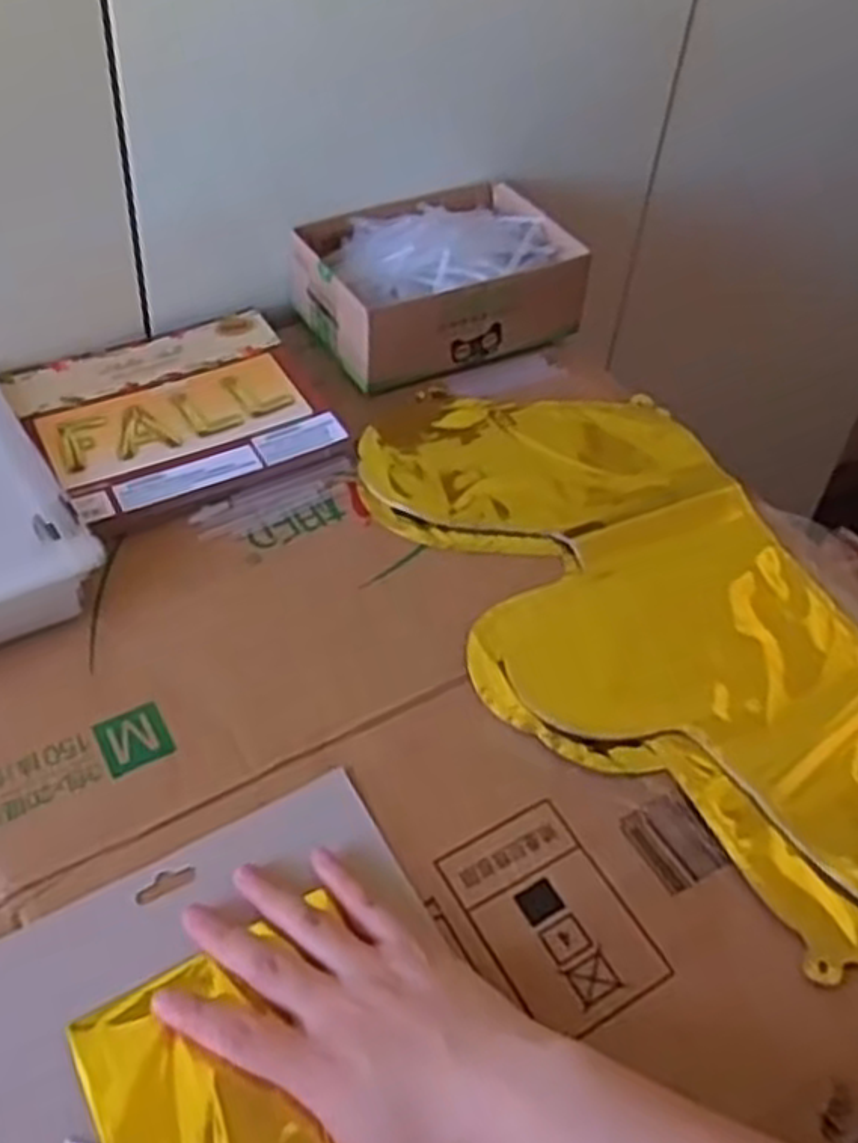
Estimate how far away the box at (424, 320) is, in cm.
76.5
